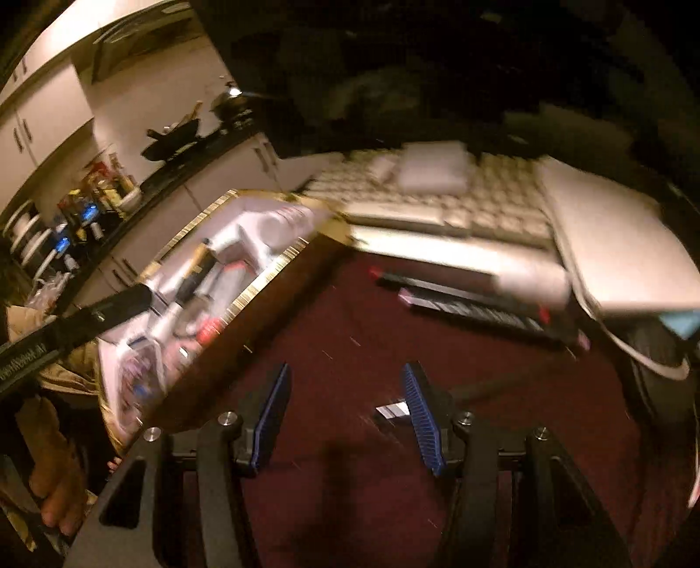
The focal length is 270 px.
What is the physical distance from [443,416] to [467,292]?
5.03 inches

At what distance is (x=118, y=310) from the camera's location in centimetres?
10.8

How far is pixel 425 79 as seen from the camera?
202 mm

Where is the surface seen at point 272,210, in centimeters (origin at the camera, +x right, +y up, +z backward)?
(-9.8, 11.4, -33.8)

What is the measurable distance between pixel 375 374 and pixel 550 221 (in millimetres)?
196

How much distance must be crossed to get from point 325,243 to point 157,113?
58.34 inches

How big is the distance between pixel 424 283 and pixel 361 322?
2.28 inches

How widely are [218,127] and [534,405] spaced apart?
167.1 centimetres

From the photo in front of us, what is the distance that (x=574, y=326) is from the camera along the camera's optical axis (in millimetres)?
146

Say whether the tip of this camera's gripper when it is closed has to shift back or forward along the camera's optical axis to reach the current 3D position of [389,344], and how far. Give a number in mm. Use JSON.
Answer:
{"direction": "forward", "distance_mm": 61}

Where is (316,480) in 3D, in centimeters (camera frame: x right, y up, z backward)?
(-1.8, -11.6, -13.9)

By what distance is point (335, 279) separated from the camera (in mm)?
249

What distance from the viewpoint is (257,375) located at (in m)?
0.204

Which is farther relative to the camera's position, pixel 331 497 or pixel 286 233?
pixel 286 233

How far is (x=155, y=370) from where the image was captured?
19.5cm

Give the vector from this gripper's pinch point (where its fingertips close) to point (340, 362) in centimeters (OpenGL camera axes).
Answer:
(-0.5, -1.2, -6.3)

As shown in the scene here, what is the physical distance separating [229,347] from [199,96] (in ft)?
5.284

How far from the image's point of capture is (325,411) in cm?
17.0

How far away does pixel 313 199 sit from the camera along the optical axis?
10.60 inches

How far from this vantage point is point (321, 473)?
142mm

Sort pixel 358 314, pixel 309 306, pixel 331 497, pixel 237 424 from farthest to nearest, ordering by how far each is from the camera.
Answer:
1. pixel 309 306
2. pixel 358 314
3. pixel 331 497
4. pixel 237 424

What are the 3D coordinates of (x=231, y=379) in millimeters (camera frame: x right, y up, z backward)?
(-98, -71, -207)

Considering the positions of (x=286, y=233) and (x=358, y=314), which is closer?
(x=358, y=314)

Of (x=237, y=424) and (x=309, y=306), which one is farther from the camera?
(x=309, y=306)

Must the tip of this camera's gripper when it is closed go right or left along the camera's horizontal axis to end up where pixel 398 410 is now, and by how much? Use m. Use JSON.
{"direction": "right", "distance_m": 0.032}

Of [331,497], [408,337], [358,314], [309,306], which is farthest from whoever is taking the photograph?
[309,306]

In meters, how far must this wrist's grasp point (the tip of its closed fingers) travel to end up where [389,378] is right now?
0.056
